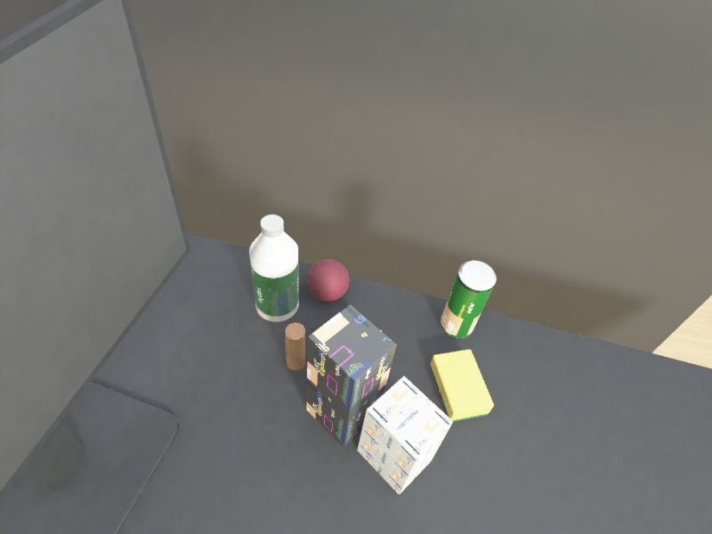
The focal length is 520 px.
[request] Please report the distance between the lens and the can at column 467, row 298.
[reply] 72.9 cm.
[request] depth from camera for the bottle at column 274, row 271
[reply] 70.7 cm.
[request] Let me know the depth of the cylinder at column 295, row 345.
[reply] 69.9 cm.
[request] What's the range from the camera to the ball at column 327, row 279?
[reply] 78.8 cm.
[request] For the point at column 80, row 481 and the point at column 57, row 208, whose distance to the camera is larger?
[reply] The point at column 80, row 481.
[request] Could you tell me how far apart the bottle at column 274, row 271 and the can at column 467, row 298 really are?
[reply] 27.2 cm.
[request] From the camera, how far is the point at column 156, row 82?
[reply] 112.7 cm.
